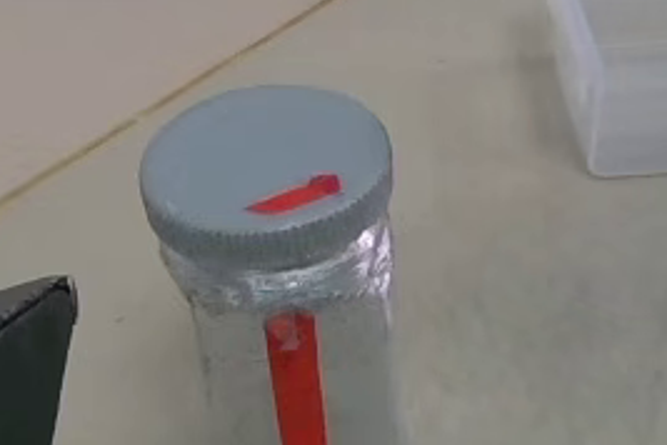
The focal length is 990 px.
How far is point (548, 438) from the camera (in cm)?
26.0
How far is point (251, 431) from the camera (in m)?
0.213
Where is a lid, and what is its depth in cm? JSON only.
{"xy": [266, 176], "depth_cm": 18.7}
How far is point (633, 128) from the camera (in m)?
0.327
